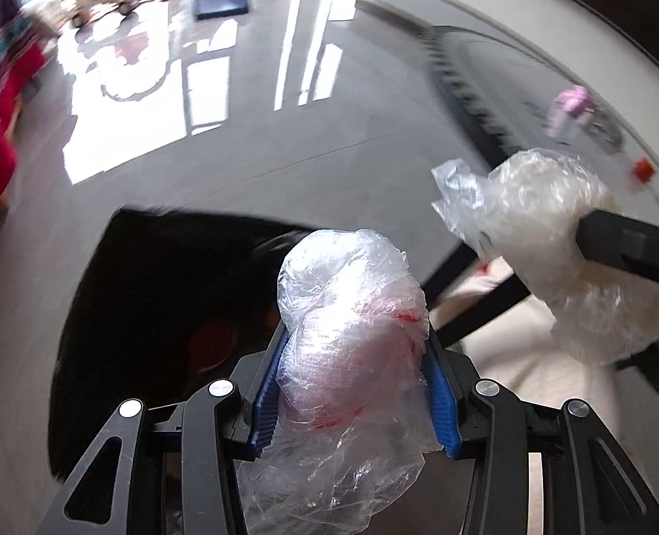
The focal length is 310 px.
Estimate depth: the black bin seen at (160, 291). I need it in centimeters.
38.9

Find the depth of the surface at (556, 177). I need it in centimeters.
8.5

How far away does the surface at (480, 438) sit from the point where this was shot? I need it in centimeters.
5.9

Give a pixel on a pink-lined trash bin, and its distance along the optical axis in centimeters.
not found

